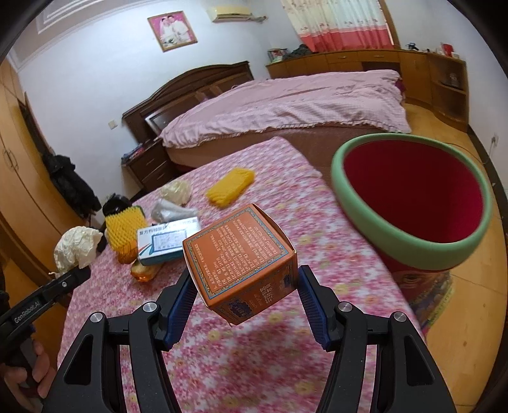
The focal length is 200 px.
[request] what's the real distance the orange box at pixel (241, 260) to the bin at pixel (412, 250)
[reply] Looks like 159 mm.
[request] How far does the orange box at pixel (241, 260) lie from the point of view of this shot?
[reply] Around 89 mm.
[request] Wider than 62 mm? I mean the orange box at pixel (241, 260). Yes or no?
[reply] no
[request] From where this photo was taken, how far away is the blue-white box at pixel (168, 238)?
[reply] Estimated at 234 mm.
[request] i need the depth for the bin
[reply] 131 mm, roughly.
